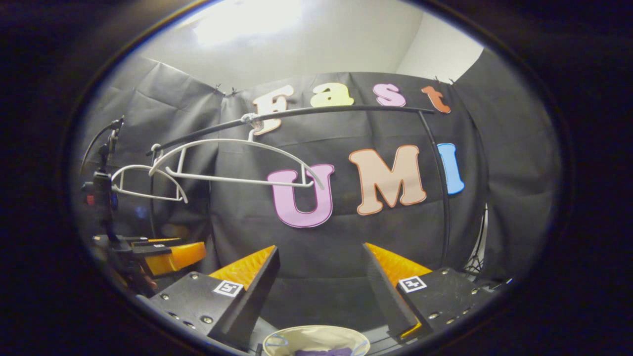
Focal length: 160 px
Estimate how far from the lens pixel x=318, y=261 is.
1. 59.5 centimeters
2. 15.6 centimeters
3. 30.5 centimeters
1. 59.5 centimeters
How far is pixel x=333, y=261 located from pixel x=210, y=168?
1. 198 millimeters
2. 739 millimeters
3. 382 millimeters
2. 739 millimeters
